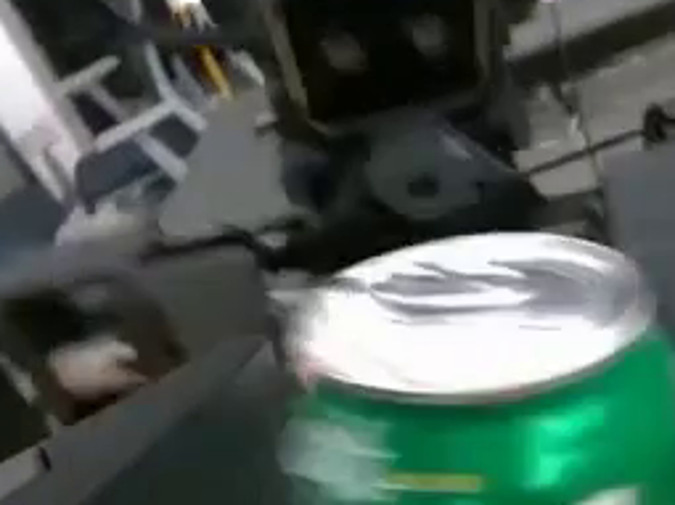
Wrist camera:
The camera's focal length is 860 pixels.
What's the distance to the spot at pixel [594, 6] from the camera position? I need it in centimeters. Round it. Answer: The spot at pixel [594, 6] has a depth from the camera of 93 centimeters.
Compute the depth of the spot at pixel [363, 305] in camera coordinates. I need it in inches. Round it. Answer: The range from the camera to the spot at pixel [363, 305] is 5 inches.
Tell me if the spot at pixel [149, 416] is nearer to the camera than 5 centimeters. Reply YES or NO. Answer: NO.
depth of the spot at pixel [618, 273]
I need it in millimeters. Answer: The spot at pixel [618, 273] lies at roughly 130 millimeters from the camera.
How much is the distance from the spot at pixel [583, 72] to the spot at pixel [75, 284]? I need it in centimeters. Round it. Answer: Straight-line distance, the spot at pixel [583, 72] to the spot at pixel [75, 284]: 83 centimeters.
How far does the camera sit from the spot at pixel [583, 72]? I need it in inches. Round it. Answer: Relative to the camera, the spot at pixel [583, 72] sits at a depth of 36 inches.
